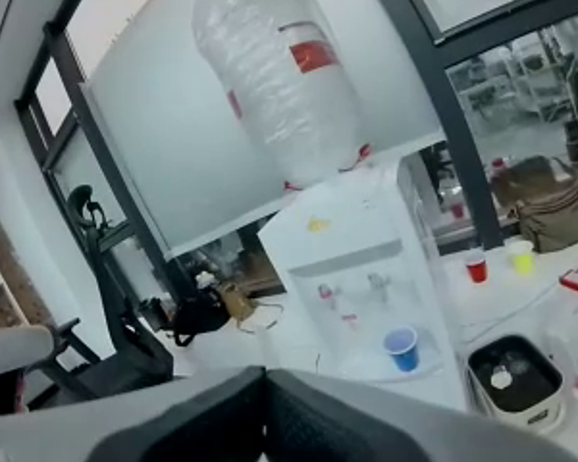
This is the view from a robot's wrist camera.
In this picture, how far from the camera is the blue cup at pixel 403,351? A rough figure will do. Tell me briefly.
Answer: The blue cup at pixel 403,351 lies at roughly 54 cm from the camera.
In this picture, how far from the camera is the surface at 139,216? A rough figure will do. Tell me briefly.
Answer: The surface at 139,216 lies at roughly 167 cm from the camera.
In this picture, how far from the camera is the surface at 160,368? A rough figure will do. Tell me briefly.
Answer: The surface at 160,368 lies at roughly 102 cm from the camera.
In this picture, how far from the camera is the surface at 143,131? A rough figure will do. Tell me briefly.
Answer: The surface at 143,131 lies at roughly 146 cm from the camera.
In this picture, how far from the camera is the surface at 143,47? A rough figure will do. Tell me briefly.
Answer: The surface at 143,47 lies at roughly 124 cm from the camera.
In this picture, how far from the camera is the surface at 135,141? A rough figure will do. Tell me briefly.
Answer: The surface at 135,141 lies at roughly 151 cm from the camera.
